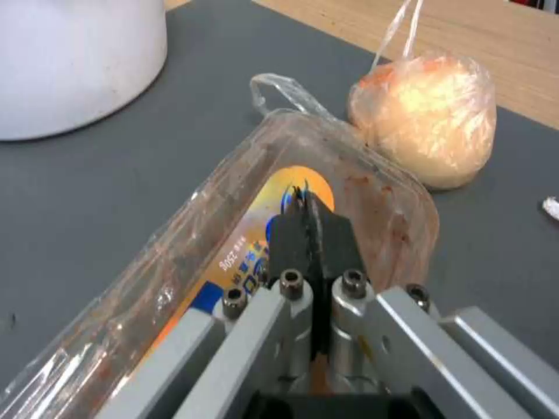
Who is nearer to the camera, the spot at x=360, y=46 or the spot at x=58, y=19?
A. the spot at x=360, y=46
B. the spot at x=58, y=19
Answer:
B.
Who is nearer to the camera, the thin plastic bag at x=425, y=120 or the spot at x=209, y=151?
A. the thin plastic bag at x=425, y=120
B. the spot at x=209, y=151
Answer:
A.
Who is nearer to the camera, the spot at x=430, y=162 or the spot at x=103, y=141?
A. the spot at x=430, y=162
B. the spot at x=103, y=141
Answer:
A.
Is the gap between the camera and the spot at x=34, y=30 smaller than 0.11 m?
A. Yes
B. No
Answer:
B.
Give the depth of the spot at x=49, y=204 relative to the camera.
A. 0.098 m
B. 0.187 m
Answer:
B.
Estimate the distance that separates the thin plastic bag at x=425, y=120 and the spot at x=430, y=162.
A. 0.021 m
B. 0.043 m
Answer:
A.
